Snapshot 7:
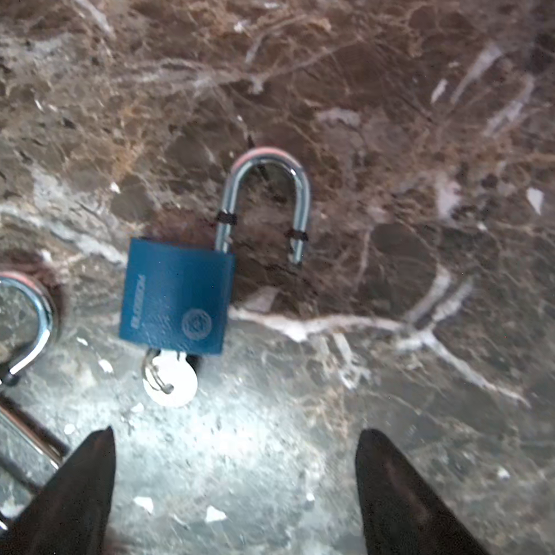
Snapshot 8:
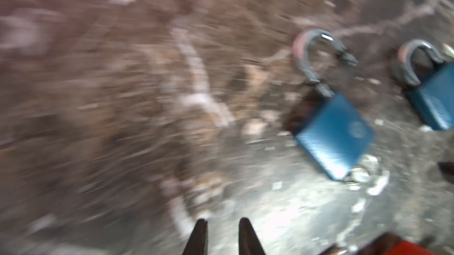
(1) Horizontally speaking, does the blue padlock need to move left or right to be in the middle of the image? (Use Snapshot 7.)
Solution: right
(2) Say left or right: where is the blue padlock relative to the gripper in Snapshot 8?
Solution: right
